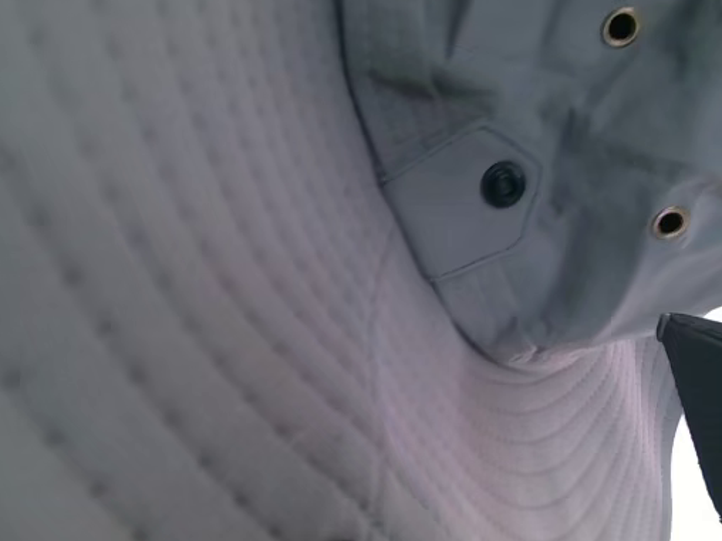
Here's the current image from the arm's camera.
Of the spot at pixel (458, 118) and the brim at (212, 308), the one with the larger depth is the spot at pixel (458, 118).
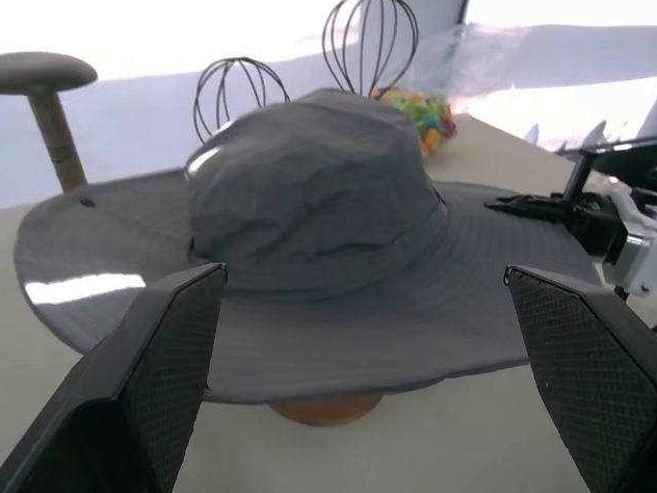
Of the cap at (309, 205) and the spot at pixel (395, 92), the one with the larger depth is the spot at pixel (395, 92).
